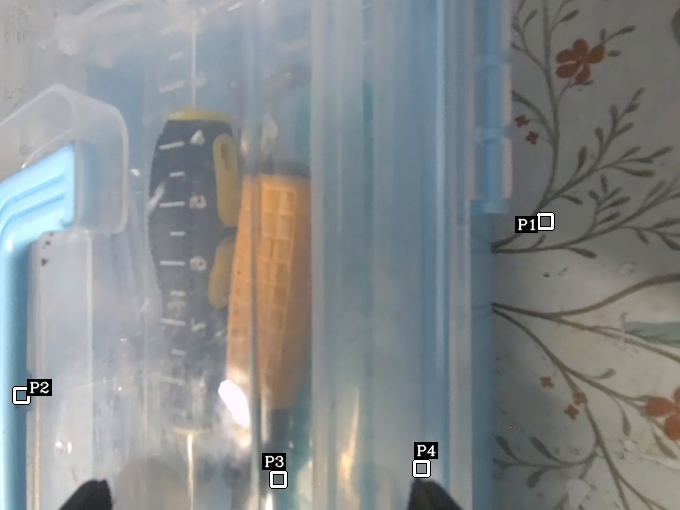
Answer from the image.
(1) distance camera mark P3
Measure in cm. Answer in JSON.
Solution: {"estimate_cm": 10.4}
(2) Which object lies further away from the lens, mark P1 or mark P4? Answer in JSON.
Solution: {"estimate": "mark P1"}
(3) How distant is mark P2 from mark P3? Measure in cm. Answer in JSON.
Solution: {"estimate_cm": 7.1}
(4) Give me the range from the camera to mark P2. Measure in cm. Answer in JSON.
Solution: {"estimate_cm": 11.2}
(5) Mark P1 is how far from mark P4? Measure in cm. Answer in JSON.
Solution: {"estimate_cm": 9.2}
